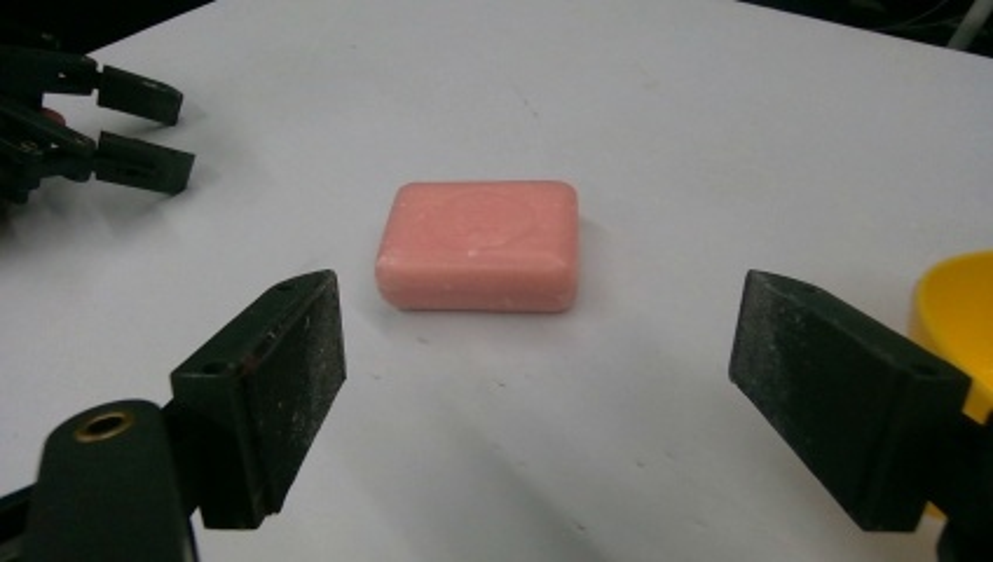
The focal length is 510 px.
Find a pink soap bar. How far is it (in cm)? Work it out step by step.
Position in the image: (481, 237)
Endpoints: (382, 245), (577, 245)
Size in pixels = 577 - 382 = 195 px
True size ≈ 7.4 cm
Distance from the camera = focal length · true size / size in pixels = 510 · 7.4 / 195 = 19.4 cm
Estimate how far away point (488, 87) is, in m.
0.307
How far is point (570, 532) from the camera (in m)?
0.152
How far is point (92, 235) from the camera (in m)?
0.259
